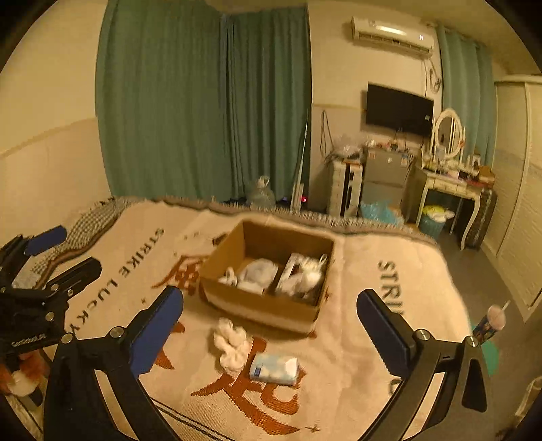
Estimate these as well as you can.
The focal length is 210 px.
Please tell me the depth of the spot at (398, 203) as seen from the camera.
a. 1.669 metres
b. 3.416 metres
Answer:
a.
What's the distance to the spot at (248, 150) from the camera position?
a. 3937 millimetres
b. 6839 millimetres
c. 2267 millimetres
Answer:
c.
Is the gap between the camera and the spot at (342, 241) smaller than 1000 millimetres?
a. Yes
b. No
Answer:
a.
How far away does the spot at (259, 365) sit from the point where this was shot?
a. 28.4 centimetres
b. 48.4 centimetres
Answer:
a.
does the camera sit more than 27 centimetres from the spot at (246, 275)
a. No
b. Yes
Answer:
b.
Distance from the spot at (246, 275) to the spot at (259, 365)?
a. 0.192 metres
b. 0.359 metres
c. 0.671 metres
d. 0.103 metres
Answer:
a.
